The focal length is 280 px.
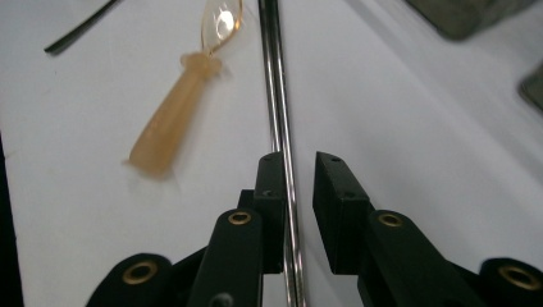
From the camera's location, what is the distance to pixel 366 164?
0.141 meters

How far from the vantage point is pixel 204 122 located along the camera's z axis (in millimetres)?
159

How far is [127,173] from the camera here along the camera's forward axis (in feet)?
0.491

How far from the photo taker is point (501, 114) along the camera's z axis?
0.146 meters

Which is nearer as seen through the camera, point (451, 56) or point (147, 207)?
point (147, 207)

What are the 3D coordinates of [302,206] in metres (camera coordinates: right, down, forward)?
(0.014, 0.024, 0.127)

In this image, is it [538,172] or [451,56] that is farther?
[451,56]

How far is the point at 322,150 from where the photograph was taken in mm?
146

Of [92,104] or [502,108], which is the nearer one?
[502,108]

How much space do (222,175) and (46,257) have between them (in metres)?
0.093

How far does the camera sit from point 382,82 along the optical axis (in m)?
0.159

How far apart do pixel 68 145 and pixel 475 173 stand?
8.62 inches

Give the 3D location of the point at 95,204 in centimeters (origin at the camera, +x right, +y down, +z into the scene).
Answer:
(-9.2, 2.6, 14.4)

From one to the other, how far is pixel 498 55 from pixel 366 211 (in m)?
0.159

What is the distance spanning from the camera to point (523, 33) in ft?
0.543

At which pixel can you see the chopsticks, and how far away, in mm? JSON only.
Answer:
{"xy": [275, 96], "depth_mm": 161}

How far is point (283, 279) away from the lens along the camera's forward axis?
0.372ft

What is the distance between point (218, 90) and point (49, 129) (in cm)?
10.4
